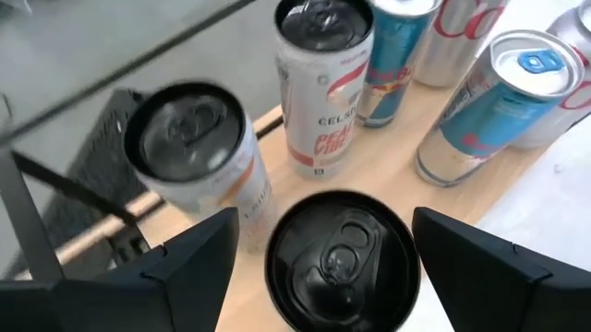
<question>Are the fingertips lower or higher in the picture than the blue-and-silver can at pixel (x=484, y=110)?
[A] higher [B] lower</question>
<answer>B</answer>
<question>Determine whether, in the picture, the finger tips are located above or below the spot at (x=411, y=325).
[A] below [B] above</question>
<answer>B</answer>
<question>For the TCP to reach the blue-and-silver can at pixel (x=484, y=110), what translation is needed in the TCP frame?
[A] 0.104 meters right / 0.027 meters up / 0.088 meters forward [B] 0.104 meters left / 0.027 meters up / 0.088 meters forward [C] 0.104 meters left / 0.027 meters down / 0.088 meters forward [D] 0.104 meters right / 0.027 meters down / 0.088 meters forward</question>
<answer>A</answer>
